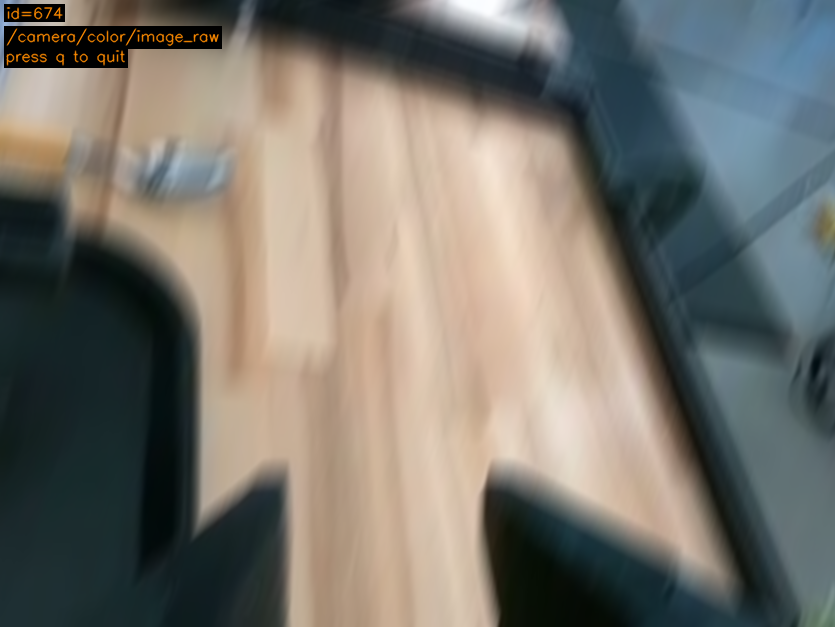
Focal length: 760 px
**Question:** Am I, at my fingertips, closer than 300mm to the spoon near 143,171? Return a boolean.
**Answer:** false

